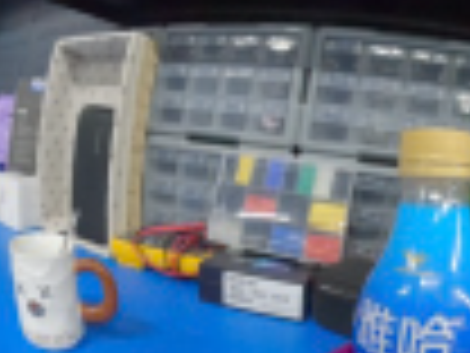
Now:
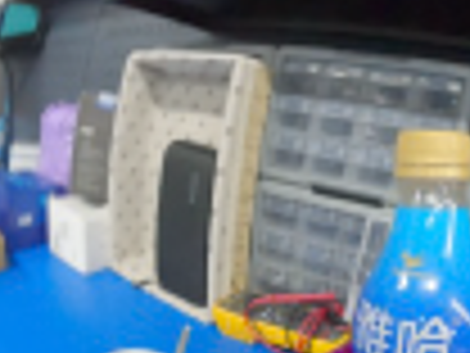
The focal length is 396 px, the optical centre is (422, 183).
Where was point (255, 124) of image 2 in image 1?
[144, 87]
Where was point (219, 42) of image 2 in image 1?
[123, 28]
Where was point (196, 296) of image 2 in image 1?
[100, 236]
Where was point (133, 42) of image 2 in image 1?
[59, 35]
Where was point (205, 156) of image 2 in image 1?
[107, 114]
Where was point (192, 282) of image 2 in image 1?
[97, 225]
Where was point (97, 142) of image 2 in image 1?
[29, 121]
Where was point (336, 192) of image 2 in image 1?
[205, 138]
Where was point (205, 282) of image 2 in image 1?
[106, 220]
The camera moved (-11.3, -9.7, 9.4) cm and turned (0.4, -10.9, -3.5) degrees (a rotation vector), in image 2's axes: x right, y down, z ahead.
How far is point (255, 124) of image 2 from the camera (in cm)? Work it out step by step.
In image 1: (144, 87)
Lens distortion: too large to triangulate
Depth ≈ 48.4 cm
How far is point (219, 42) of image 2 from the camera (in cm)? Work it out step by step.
In image 1: (123, 28)
Lens distortion: too large to triangulate
Depth ≈ 72.3 cm
